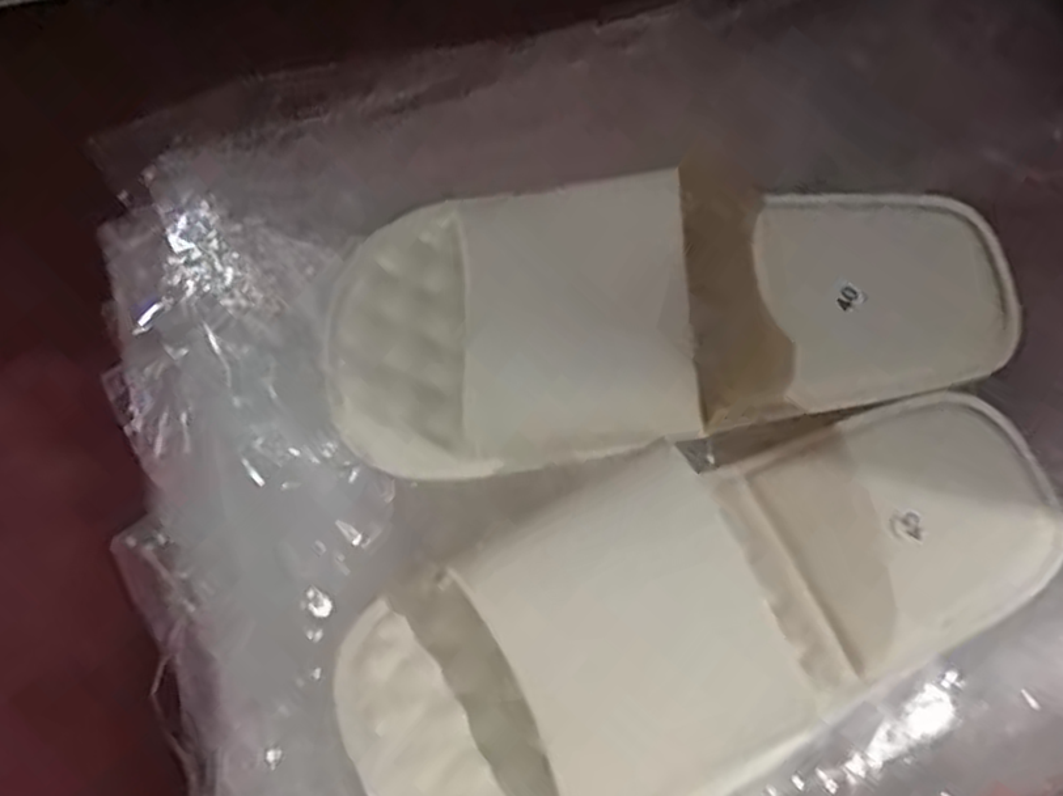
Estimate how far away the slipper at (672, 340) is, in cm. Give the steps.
Edges: (323, 367), (1003, 252)
Real size across the line of sight ≈ 26.6 cm
Apparent size = √((1003 − 323)² + (367 − 252)²) = 690 px
Focal length ≈ 940 px
Depth = focal length × real size ÷ apparent size = 940 × 26.6 ÷ 690 = 36.2 cm
